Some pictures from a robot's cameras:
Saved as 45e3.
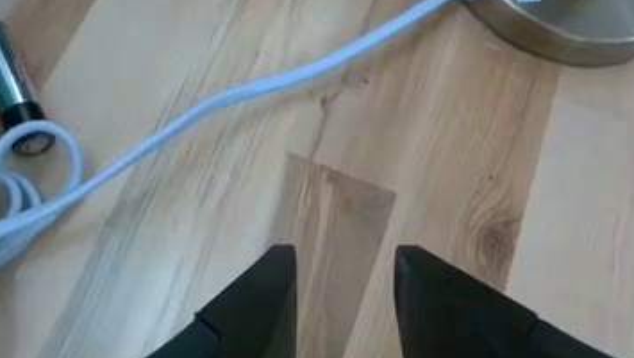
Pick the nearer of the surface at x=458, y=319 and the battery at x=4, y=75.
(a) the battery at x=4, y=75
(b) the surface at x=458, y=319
b
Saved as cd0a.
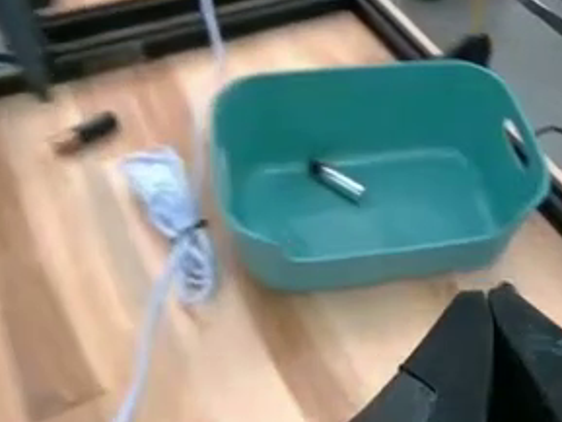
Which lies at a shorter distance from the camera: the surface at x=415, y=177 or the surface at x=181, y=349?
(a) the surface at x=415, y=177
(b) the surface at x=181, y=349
b
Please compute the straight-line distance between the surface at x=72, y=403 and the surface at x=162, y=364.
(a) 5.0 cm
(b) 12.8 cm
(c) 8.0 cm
a
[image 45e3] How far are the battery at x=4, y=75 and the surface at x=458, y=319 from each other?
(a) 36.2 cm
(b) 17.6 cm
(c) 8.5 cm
b
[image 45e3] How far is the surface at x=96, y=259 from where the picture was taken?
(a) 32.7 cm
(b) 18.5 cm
b
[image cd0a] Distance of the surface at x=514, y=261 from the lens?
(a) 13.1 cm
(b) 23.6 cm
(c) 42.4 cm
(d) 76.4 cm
c
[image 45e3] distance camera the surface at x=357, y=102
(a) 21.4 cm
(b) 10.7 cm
a
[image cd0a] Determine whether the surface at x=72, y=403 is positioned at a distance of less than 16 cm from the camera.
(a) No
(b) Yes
a
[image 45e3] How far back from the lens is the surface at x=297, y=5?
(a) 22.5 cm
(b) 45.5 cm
a
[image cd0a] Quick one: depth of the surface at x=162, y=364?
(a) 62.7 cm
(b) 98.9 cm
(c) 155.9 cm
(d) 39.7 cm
d
